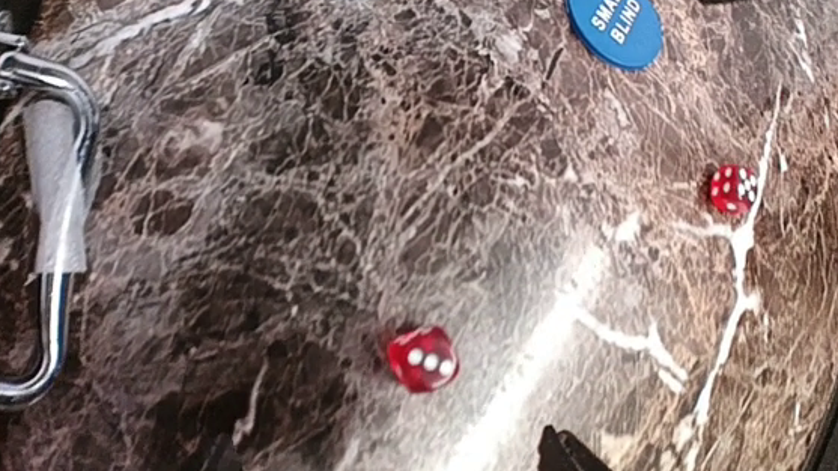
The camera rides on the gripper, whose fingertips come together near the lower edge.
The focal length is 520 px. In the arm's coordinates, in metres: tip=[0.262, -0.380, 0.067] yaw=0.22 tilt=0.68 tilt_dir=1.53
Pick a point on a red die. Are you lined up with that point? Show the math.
Red die: at (422, 357)
Spot straight below the gripper: (350, 414)
Offset right in the picture ≈ 0.017 m
Offset up in the picture ≈ 0.019 m
Picture right, in the arm's axes = (cos(yaw), sin(yaw)) = (cos(0.22), sin(0.22)) = (0.976, 0.218)
Picture up, in the arm's axes = (-sin(yaw), cos(yaw)) = (-0.218, 0.976)
Move = offset right × picture right + offset up × picture up = 0.017 × (0.976, 0.218) + 0.019 × (-0.218, 0.976) = (0.012, 0.022) m
New position = tip + move = (0.262, -0.380) + (0.012, 0.022) = (0.274, -0.358) m
Distance to move = √(0.012² + 0.022²) = 0.025 m
Lined up (within 0.02 m)? 0.025 ≥ 0.02, so no
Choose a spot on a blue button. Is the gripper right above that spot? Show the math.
Blue button: at (616, 21)
Spot straight below the gripper: (350, 414)
Offset right in the picture ≈ 0.108 m
Offset up in the picture ≈ 0.141 m
Picture right, in the arm's axes = (cos(yaw), sin(yaw)) = (cos(0.22), sin(0.22)) = (0.976, 0.218)
Picture up, in the arm's axes = (-sin(yaw), cos(yaw)) = (-0.218, 0.976)
Move = offset right × picture right + offset up × picture up = 0.108 × (0.976, 0.218) + 0.141 × (-0.218, 0.976) = (0.075, 0.161) m
New position = tip + move = (0.262, -0.380) + (0.075, 0.161) = (0.337, -0.219) m
Distance to move = √(0.075² + 0.161²) = 0.178 m
Lined up (within 0.02 m)? 0.178 ≥ 0.02, so no
